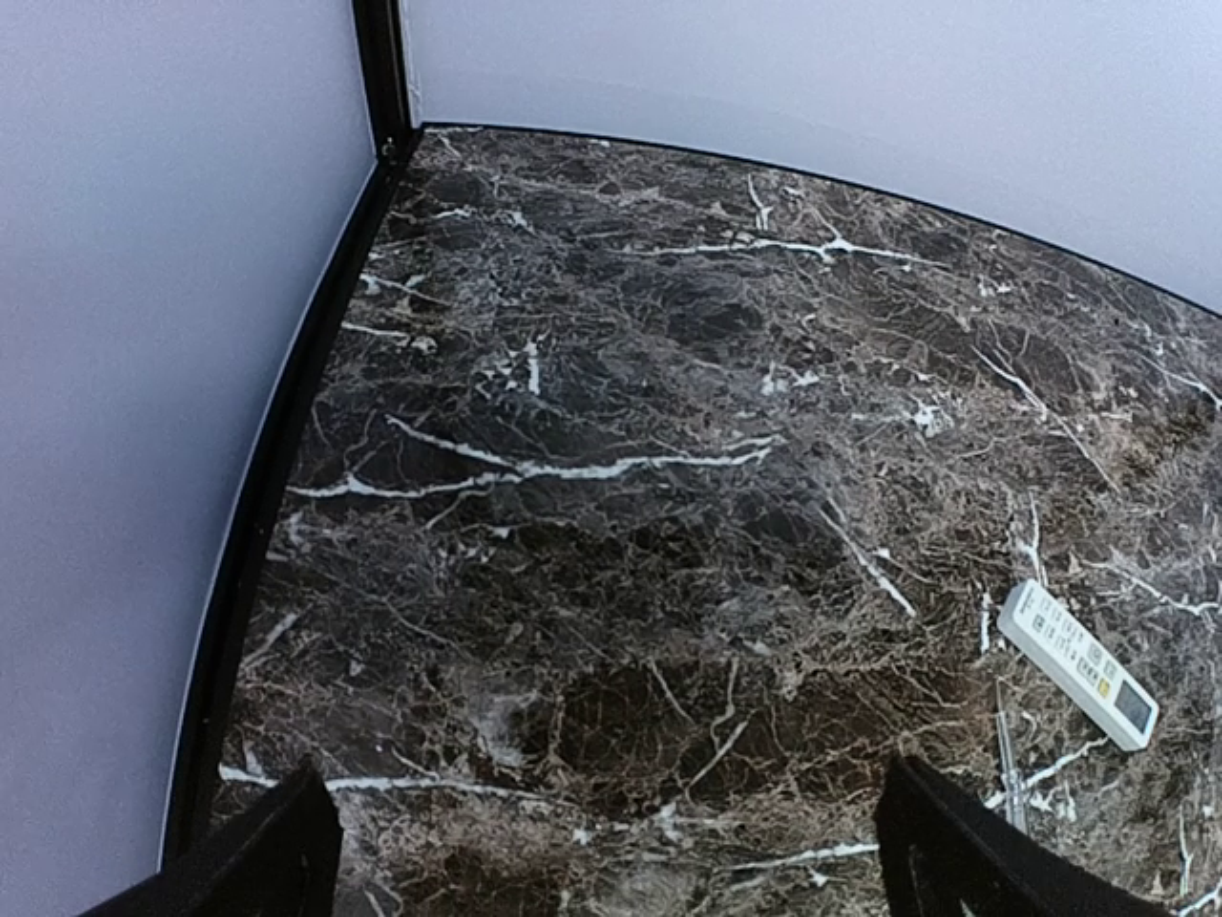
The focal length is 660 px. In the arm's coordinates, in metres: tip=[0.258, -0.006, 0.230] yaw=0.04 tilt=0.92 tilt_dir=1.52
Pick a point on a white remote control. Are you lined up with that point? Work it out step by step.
White remote control: pixel (1037, 621)
Going straight down, the gripper lands at: (556, 794)
Offset right in the image: about 0.284 m
Offset up in the image: about 0.069 m
Image right, in the arm's axes = (cos(yaw), sin(yaw)) = (cos(0.04), sin(0.04)) = (0.999, 0.040)
Image up, in the arm's axes = (-sin(yaw), cos(yaw)) = (-0.040, 0.999)
Move = offset right * image right + offset up * image up = 0.284 * (0.999, 0.040) + 0.069 * (-0.040, 0.999) = (0.281, 0.080) m
Goal = tip + move = (0.258, -0.006) + (0.281, 0.080) = (0.539, 0.074) m
Length of the move = sqrt(0.281^2 + 0.080^2) = 0.292 m
Lined up (within 0.02 m)? 0.292 >= 0.02, so no
